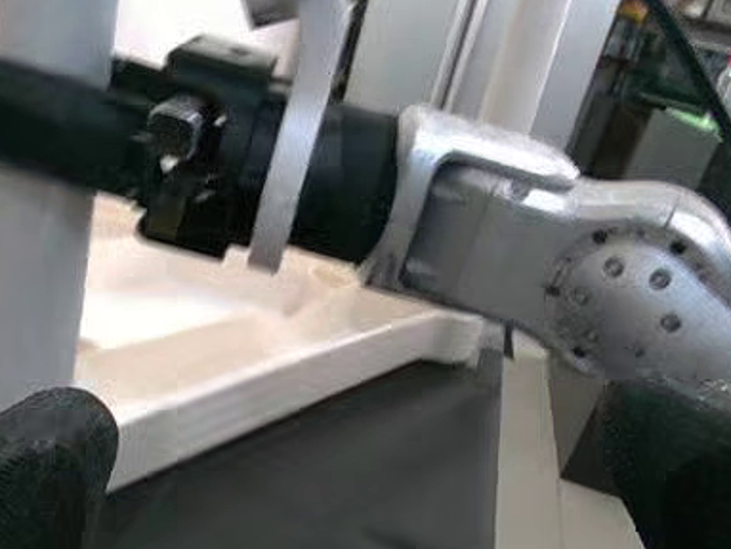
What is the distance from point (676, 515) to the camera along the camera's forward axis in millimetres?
86

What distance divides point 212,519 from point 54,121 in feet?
0.610

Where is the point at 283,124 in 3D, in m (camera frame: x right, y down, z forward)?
(-0.023, -0.041, 0.217)

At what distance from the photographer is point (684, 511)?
0.085 meters

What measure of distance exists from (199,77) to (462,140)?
0.255 feet

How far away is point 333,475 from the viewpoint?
0.380 m

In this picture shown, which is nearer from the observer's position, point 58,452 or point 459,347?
point 58,452

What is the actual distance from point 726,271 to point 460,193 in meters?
0.076

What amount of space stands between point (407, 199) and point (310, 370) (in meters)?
0.219

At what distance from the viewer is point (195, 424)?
1.168ft

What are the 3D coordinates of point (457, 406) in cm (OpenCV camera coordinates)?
(5.6, 8.3, 48.6)

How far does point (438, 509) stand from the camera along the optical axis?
0.376m

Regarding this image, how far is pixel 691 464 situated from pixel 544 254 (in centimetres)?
14.9

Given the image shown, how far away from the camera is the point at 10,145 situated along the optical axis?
0.715 ft

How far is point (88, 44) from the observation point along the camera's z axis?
0.222m

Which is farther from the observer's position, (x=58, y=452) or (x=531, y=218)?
(x=531, y=218)

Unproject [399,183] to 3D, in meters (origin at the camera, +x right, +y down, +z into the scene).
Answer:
(0.009, -0.026, 0.229)

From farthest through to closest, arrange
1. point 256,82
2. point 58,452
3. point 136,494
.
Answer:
point 136,494
point 256,82
point 58,452

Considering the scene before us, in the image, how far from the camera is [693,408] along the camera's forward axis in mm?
88

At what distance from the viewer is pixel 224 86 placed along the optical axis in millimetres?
223

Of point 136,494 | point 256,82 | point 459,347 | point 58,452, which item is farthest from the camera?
point 459,347

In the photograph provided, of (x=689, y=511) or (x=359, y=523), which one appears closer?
(x=689, y=511)

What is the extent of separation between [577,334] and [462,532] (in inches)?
6.47
